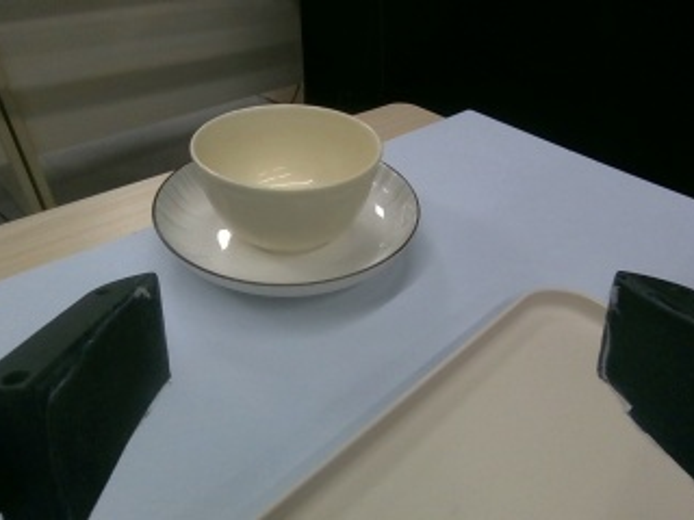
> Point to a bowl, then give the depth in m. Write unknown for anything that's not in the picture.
column 289, row 176, 0.352 m
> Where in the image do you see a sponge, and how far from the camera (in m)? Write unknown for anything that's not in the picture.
unknown
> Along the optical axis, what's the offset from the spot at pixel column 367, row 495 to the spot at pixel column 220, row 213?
approx. 0.089 m
